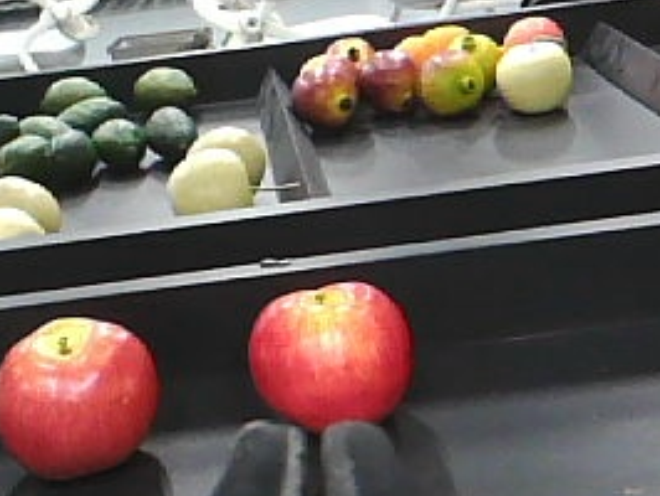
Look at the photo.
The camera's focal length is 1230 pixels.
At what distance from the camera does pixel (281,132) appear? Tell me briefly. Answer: 51.3 in from the camera.
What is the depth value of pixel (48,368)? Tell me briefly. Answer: It's 27.9 in away.
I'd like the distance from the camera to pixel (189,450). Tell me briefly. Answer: About 29.9 in.
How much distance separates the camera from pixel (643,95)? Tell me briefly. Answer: 53.6 in or so.
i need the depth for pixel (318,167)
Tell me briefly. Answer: Close to 48.9 in.
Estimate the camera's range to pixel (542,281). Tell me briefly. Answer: The depth is 33.0 in.
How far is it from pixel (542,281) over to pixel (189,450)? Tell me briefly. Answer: roughly 10.4 in
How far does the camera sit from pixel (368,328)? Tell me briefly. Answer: Its depth is about 28.5 in.
